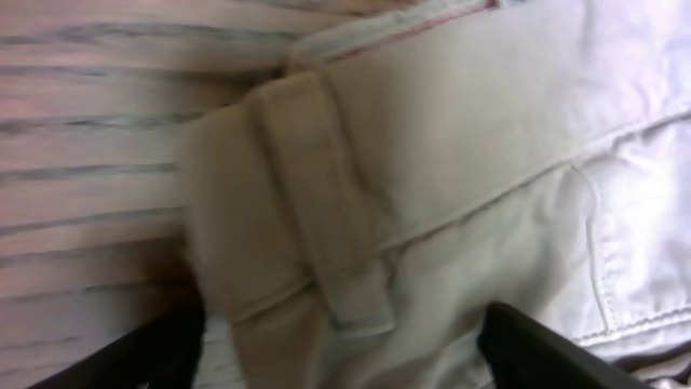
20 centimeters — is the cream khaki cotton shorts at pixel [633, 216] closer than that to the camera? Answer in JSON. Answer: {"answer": true}
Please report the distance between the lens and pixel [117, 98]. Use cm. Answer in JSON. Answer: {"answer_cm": 8.0}
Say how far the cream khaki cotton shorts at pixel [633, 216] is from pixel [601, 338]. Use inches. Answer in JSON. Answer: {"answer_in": 1.3}
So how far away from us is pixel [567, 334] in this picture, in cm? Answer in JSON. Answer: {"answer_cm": 9.2}
